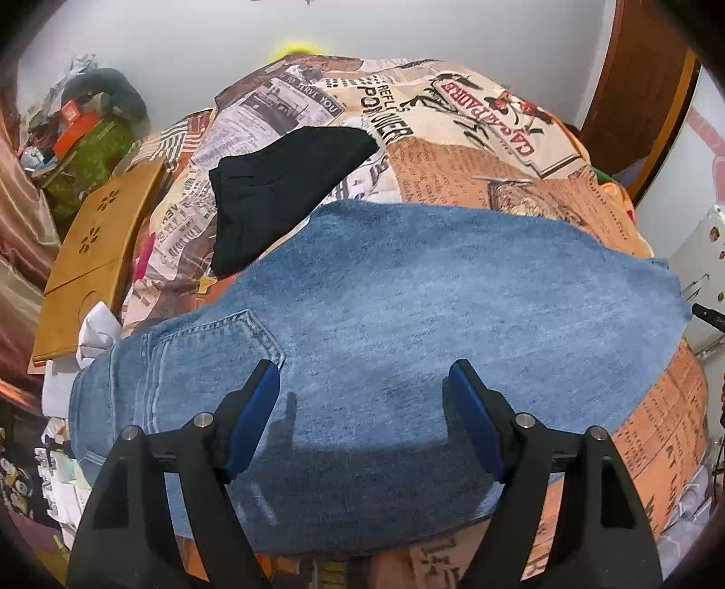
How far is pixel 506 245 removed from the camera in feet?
0.651

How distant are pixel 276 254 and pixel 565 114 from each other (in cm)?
253.5

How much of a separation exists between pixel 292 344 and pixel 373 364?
0.057 metres

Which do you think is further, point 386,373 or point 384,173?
point 384,173

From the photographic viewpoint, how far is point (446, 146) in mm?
310

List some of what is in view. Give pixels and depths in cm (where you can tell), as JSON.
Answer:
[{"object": "bed", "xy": [476, 150], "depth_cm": 31.7}, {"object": "black garment", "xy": [281, 190], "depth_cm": 34.6}, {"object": "wooden tray", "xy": [100, 245]}, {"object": "jeans", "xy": [408, 326], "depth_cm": 15.9}]

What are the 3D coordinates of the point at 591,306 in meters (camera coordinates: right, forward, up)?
(0.177, 0.162, -0.009)

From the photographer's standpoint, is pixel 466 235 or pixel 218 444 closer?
pixel 218 444

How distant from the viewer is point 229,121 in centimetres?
46.0

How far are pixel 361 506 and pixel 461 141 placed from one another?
0.398 meters

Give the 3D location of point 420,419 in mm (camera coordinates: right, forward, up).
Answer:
(28, 125, -62)

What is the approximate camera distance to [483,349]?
5.70 inches

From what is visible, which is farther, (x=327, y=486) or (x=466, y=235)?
(x=466, y=235)

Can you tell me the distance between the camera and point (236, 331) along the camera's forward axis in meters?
0.192

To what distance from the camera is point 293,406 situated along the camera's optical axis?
144 millimetres

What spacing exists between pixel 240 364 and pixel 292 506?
10.1 centimetres

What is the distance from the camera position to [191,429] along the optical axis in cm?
6.6

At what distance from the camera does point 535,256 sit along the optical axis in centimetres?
19.2
